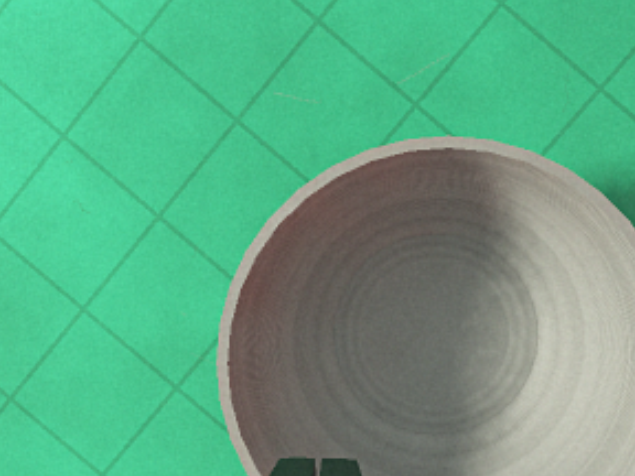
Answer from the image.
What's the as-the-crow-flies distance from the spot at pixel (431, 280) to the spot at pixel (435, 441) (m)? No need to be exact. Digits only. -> 0.05
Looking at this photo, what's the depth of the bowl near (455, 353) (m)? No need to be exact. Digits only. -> 0.25
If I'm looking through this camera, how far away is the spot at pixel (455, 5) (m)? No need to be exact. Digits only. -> 0.25
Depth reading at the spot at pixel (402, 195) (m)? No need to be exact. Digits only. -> 0.23
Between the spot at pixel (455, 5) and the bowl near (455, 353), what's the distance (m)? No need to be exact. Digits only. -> 0.11
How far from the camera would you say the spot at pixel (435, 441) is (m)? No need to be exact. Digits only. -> 0.25
